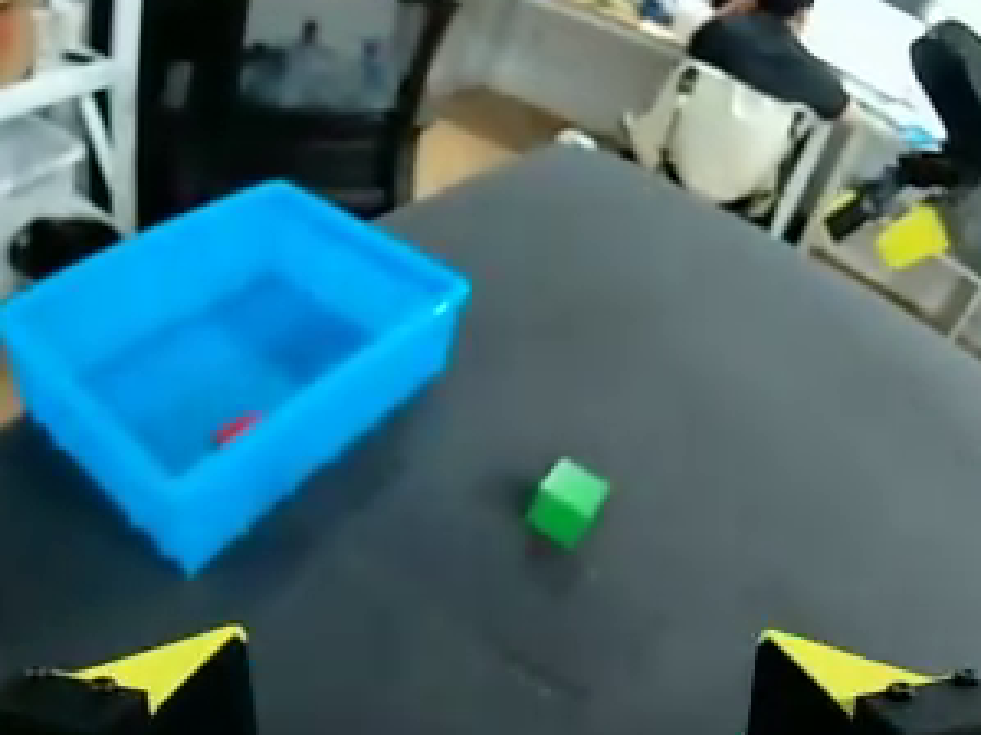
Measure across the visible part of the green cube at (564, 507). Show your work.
True size ≈ 4.3 cm
Edges: (549, 539), (584, 469)
Size in pixels = √((584 - 549)² + (539 - 469)²) = 78 px
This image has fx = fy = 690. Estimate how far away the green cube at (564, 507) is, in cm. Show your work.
Depth = focal length · true size / size in pixels = 690 · 4.3 / 78 = 38.0 cm
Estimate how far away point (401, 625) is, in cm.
30.7
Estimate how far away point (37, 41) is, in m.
0.998
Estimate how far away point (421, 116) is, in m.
1.259
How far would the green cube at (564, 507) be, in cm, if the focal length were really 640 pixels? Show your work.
Depth = focal length · true size / size in pixels = 640 · 4.3 / 78 = 35.3 cm
